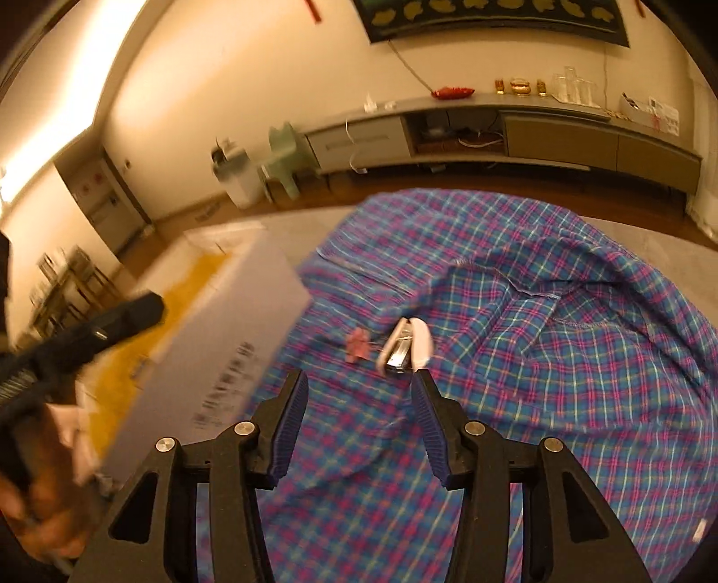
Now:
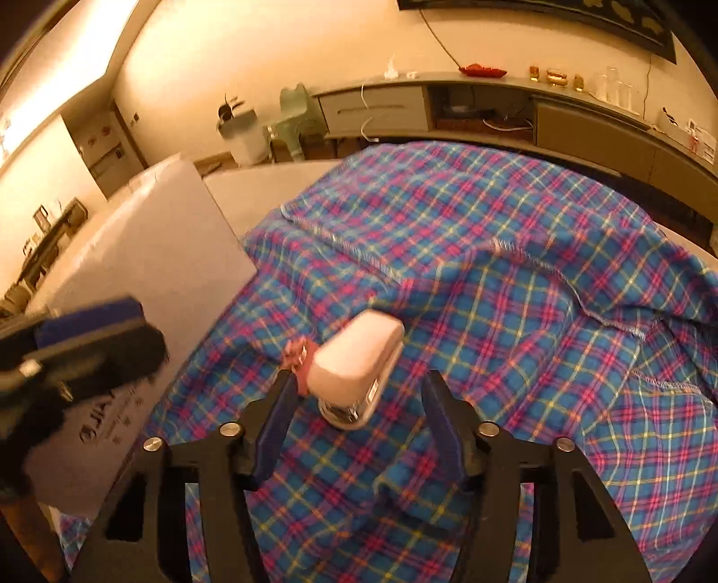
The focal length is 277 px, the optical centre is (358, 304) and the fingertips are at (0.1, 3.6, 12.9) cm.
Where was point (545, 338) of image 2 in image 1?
[491, 305]
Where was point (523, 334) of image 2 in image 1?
[480, 308]
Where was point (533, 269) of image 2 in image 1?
[482, 271]
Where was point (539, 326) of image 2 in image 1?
[488, 301]
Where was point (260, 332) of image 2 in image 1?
[329, 330]
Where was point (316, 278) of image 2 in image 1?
[356, 294]
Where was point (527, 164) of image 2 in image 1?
[483, 198]
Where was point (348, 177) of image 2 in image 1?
[360, 224]
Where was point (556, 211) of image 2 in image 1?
[498, 232]
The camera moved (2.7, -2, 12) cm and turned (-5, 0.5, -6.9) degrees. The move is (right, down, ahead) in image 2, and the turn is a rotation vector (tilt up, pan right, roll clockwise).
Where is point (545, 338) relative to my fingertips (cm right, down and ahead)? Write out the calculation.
Same point in image 1: (491, 305)
Lens distortion: too large to triangulate
Depth by eye ≈ 11.4 cm
Right of the camera ≈ 9.2 cm
Down from the camera ≈ 1.7 cm
Offset = (right, down, depth) - fingertips = (9.2, 1.7, 11.4) - (0.1, 3.6, 12.9) = (9.1, -1.9, -1.5) cm
If I closed now, would that point be between the fingertips? no
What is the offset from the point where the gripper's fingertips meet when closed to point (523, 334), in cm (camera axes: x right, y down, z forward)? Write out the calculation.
Same point in image 1: (480, 308)
Lens distortion: too large to triangulate
Depth by eye ≈ 12.3 cm
Right of the camera ≈ 8.4 cm
Down from the camera ≈ 1.6 cm
Offset = (right, down, depth) - fingertips = (8.4, 1.6, 12.3) - (0.1, 3.6, 12.9) = (8.3, -2.0, -0.6) cm
If I closed now, would that point be between the fingertips? no
